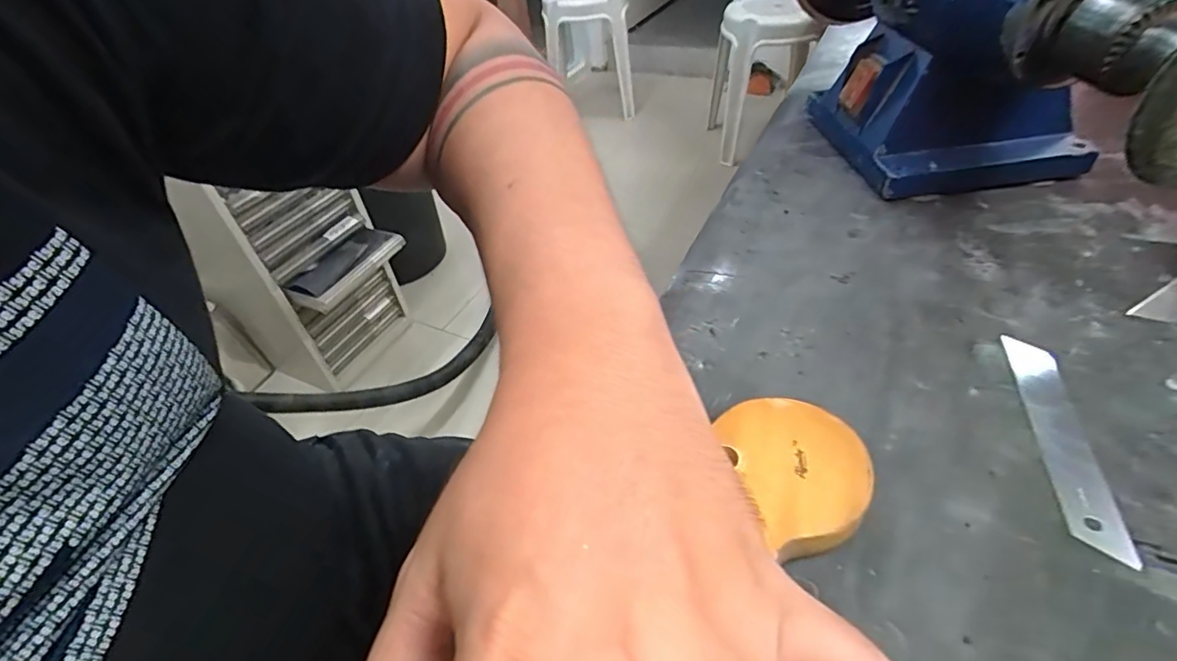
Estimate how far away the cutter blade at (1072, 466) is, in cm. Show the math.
Opposite edges: (1015, 339), (1110, 557)
Physical size ≈ 9.3 cm
Size in the image = √((1110 − 1015)² + (557 − 339)²) = 238 px
Focal length ≈ 550 px
Distance = focal length × physical size ÷ size in the image = 550 × 9.3 ÷ 238 = 21.5 cm
